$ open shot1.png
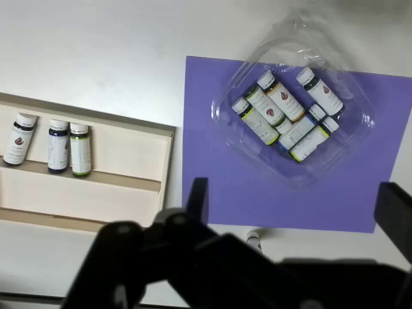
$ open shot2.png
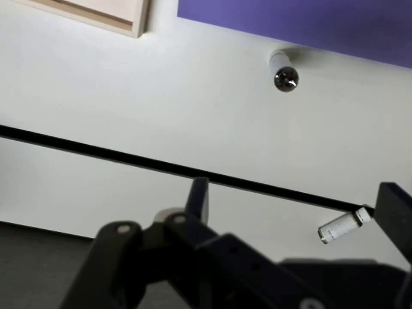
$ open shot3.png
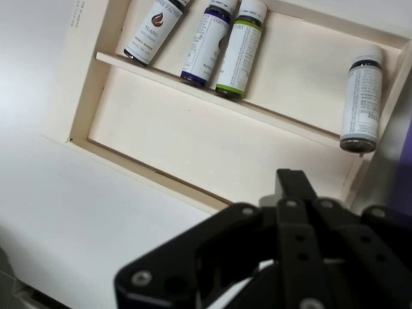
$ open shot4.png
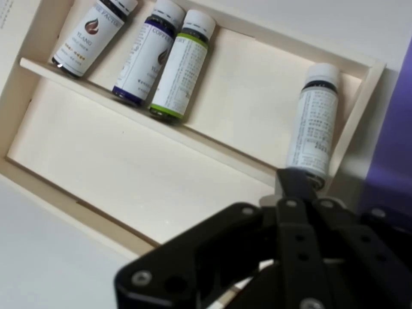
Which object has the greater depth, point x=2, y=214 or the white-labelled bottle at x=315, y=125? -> point x=2, y=214
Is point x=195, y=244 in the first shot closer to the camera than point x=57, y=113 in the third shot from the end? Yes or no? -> yes
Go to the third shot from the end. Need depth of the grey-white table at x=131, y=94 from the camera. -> ~39 centimetres
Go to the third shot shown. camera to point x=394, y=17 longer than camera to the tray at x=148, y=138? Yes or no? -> no
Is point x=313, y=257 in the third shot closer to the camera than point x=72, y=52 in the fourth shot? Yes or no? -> yes
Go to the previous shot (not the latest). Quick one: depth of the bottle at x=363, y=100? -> ~20 centimetres
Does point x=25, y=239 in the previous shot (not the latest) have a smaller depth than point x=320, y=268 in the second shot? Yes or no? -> no
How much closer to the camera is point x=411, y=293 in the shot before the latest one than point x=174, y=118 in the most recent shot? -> 16 centimetres
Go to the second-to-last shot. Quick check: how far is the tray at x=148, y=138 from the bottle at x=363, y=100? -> ~19 centimetres
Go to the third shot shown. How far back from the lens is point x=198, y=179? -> ~29 centimetres
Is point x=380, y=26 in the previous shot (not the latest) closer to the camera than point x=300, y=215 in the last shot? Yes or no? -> no
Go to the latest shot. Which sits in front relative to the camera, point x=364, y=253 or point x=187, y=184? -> point x=364, y=253
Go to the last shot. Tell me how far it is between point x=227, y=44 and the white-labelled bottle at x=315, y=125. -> ~10 centimetres
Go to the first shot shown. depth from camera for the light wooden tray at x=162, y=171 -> ~46 centimetres
